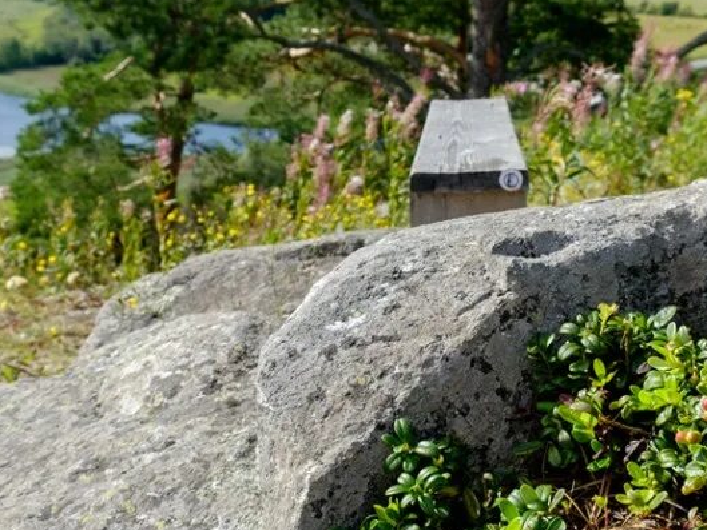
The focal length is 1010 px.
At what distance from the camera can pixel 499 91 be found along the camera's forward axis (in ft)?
42.2

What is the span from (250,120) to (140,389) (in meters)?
15.2

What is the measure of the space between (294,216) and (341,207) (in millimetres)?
694

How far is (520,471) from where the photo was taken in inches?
103

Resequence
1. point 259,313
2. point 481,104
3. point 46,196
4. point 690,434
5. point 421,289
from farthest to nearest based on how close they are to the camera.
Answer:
point 46,196 → point 481,104 → point 259,313 → point 421,289 → point 690,434

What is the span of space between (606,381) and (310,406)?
75cm

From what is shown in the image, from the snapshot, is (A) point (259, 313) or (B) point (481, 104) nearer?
(A) point (259, 313)

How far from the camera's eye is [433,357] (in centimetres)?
262

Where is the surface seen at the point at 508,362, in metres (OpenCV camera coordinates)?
(0.41, 0.26, 2.69)

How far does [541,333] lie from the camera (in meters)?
2.75

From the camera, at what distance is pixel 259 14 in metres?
17.8

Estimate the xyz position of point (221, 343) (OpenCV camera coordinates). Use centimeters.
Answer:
(-49, 29, 378)

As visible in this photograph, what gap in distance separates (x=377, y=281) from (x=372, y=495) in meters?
0.67

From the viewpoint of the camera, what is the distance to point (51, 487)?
312cm

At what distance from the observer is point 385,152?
7.71 metres

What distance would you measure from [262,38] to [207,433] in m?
14.5

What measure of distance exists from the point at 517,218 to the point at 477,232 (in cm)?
15

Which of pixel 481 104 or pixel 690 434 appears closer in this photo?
pixel 690 434

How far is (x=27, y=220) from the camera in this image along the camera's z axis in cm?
1472

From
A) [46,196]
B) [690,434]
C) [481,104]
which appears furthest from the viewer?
[46,196]

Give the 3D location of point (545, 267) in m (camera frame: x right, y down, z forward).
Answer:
(0.54, 0.01, 2.82)

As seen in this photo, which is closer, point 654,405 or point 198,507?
point 654,405

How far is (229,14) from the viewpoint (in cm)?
1661
